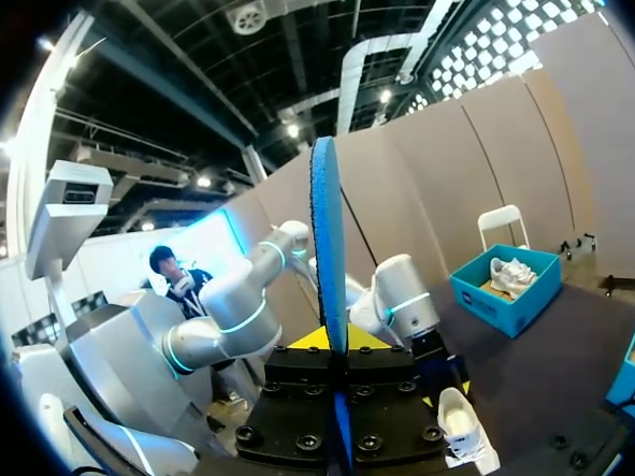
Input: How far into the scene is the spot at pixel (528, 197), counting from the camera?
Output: It's roughly 138.9 centimetres from the lens.
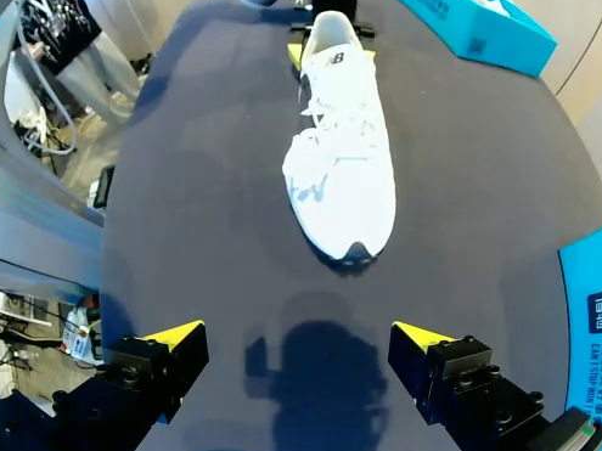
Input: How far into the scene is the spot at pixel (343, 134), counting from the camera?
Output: It's roughly 20.8 centimetres from the lens.
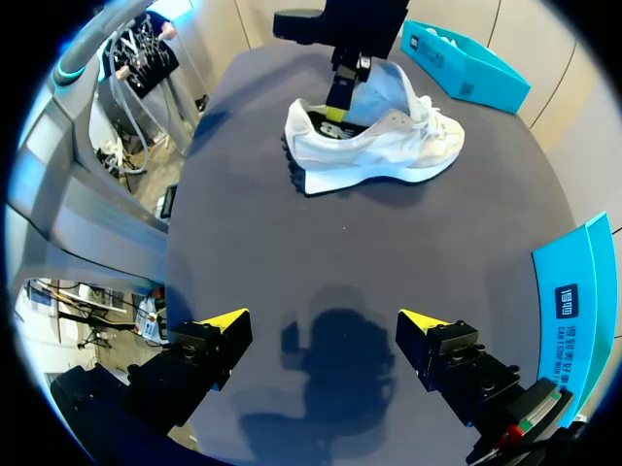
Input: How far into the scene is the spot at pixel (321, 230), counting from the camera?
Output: It's roughly 27.0 centimetres from the lens.
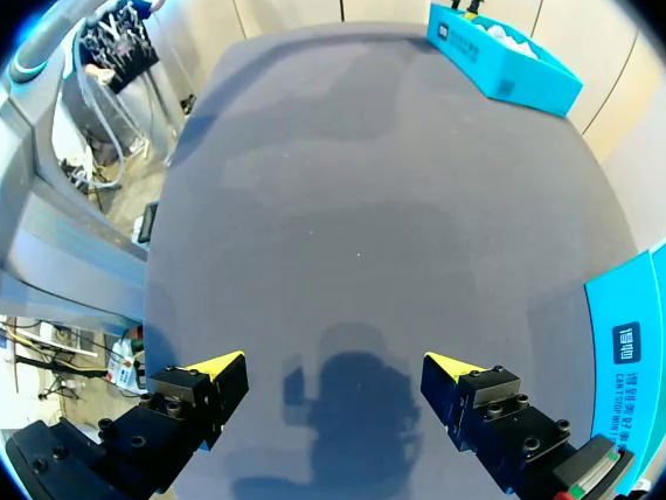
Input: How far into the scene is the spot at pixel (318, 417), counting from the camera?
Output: It's roughly 20.7 centimetres from the lens.
